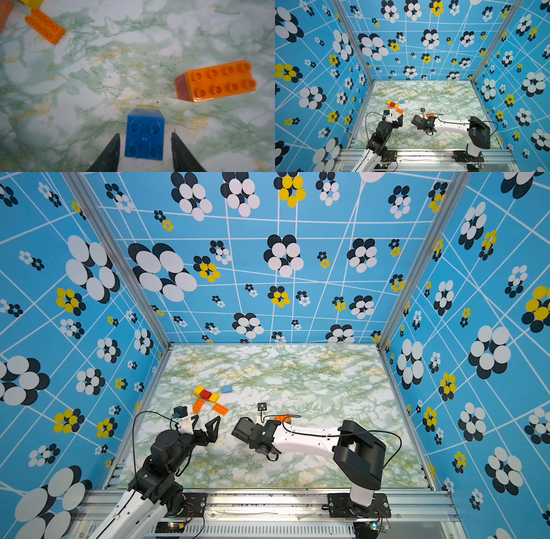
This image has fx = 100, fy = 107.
[request] Relative to my fingertips, how far to the side is the small blue studded brick at pixel column 144, row 130? [cm] Use a full sentence.
[reply] The lateral move that lines the hand up with the small blue studded brick at pixel column 144, row 130 is 0.3 cm left.
[request] vertical offset, wrist-cam image, gripper line to the small blue studded brick at pixel column 144, row 130
[cm] Use a full sentence.
[reply] Looking through the wrist camera, the vertical separation between the gripper's forward line and the small blue studded brick at pixel column 144, row 130 is 1.9 cm up.
